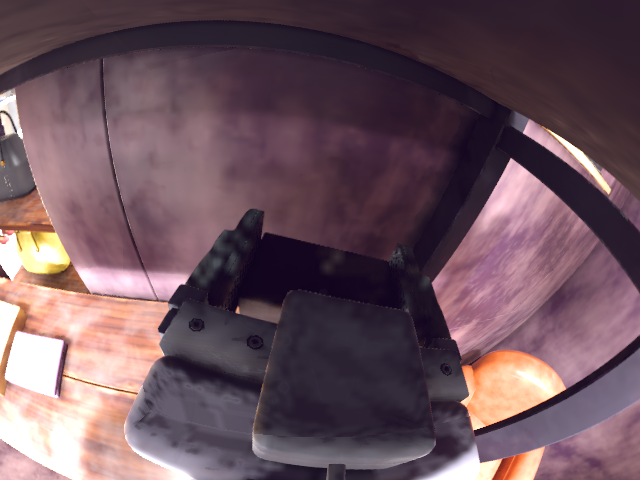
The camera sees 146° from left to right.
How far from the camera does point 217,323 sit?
0.216 feet

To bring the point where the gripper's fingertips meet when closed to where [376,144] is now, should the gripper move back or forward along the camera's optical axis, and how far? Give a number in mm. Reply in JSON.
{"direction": "forward", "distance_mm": 86}

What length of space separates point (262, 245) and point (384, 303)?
7.3 cm

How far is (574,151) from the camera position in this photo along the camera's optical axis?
0.905ft

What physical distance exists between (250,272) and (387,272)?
0.08 meters

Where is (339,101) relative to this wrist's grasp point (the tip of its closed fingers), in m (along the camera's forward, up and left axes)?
(0.049, 0.131, -0.013)

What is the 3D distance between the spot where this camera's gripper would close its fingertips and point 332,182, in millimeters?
128

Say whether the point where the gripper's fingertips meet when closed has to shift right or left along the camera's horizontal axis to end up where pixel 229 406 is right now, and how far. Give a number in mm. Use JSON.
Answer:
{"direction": "left", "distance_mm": 25}

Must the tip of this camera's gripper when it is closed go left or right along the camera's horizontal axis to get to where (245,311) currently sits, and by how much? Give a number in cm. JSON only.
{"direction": "left", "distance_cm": 4.1}

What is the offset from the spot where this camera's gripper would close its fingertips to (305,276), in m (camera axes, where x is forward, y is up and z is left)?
(-0.030, -0.015, 0.012)

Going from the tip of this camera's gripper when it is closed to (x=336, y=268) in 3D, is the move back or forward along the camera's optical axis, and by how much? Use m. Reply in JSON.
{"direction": "back", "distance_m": 0.021}

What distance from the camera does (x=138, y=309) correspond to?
0.31m

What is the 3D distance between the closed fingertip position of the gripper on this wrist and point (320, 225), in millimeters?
151

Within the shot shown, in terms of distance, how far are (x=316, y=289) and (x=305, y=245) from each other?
1.25 inches

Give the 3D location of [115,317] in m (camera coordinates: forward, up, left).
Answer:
(0.286, -0.120, 0.317)

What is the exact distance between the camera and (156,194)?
0.763 ft

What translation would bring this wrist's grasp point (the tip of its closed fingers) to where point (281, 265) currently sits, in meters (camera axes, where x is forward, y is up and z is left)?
(-0.028, -0.010, 0.025)

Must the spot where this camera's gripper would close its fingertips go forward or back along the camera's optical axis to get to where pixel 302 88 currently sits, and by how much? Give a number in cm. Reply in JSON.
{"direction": "forward", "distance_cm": 3.6}

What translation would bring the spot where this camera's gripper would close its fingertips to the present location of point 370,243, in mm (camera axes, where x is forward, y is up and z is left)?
(187, -2, -66)

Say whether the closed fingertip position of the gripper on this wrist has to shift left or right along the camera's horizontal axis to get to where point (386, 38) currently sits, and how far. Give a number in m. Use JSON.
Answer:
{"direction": "right", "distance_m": 0.032}
